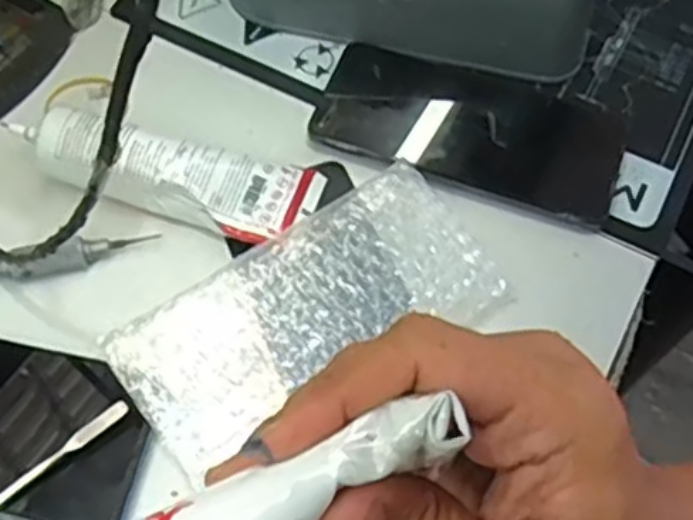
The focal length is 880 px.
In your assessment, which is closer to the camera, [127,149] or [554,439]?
[554,439]

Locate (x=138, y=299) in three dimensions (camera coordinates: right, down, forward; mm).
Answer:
(-100, 19, 419)

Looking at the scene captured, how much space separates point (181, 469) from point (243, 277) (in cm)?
8.9

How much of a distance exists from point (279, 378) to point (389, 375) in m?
0.179

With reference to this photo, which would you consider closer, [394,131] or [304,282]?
[304,282]

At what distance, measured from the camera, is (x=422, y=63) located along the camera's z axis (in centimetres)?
50.2

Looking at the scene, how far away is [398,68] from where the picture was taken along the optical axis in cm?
51.6

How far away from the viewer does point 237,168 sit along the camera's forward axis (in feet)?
1.425

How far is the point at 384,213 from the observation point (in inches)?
16.73

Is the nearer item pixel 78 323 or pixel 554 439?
pixel 554 439

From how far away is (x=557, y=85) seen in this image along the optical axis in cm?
49.3

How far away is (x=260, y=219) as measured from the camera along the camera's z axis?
426mm

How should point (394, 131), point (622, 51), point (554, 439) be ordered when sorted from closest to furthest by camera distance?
point (554, 439) < point (622, 51) < point (394, 131)

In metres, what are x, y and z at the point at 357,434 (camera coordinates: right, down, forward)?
(0.002, 0.042, 0.214)

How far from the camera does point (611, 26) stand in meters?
0.522

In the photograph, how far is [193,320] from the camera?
1.278 feet

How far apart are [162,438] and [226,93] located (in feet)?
0.684

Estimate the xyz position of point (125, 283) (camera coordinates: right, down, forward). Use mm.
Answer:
(-107, 11, 421)

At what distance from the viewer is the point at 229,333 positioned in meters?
0.391

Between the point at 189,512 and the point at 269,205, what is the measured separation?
0.755ft

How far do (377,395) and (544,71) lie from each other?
12.61 inches

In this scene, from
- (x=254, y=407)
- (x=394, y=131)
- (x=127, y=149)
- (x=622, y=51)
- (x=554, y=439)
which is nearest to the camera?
(x=554, y=439)

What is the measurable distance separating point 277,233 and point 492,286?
0.106 meters
